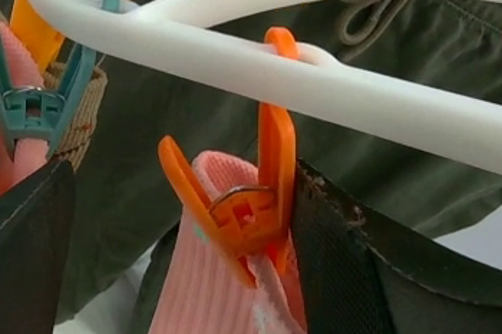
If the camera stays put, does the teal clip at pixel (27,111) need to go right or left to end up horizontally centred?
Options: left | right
right

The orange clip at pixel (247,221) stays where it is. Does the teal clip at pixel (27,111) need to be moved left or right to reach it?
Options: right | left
right

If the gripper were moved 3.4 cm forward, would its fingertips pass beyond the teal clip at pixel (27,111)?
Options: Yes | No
Yes

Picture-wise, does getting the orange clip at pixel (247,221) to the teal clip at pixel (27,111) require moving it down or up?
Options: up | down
up

